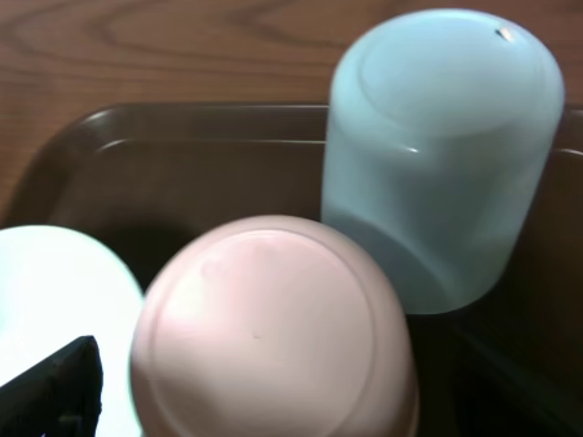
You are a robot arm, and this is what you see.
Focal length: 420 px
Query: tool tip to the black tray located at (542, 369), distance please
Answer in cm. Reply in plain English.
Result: The gap from the gripper tips to the black tray located at (542, 369) is around 10.3 cm.
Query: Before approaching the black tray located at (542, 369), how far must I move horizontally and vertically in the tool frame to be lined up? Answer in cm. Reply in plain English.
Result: The alignment correction needed for the black tray located at (542, 369) in gripper coordinates is 9.0 cm right and 3.5 cm down.
